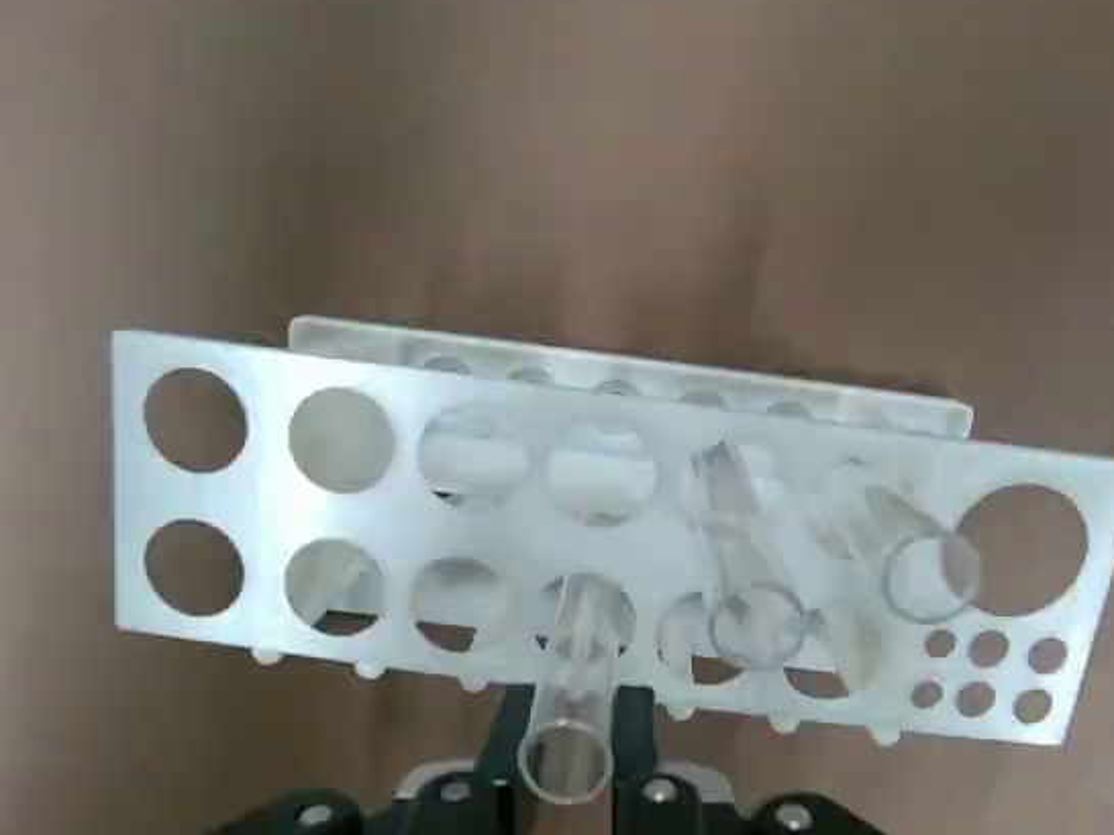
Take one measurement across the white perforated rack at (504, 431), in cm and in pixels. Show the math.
Real size ≈ 22.0 cm
Edges: (116, 467), (1104, 595)
Size in the image = √((1104 - 116)² + (595 - 467)²) = 996 px
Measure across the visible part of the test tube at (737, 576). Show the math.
Real size ≈ 4.8 cm
Edges: (691, 459), (773, 666)
Size in the image = √((773 - 691)² + (666 - 459)²) = 223 px
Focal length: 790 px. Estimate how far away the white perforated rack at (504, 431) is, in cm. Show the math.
Depth = focal length × real size / size in the image = 790 × 22.0 / 996 = 17.4 cm
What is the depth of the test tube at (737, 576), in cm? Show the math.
Depth = focal length × real size / size in the image = 790 × 4.8 / 223 = 17.0 cm
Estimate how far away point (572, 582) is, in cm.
17.3
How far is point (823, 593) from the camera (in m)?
0.173
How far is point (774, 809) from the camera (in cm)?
10.6
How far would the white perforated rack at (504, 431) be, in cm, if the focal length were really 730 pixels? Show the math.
Depth = focal length × real size / size in the image = 730 × 22.0 / 996 = 16.1 cm
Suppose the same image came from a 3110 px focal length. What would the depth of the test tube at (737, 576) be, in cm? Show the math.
Depth = focal length × real size / size in the image = 3110 × 4.8 / 223 = 66.9 cm
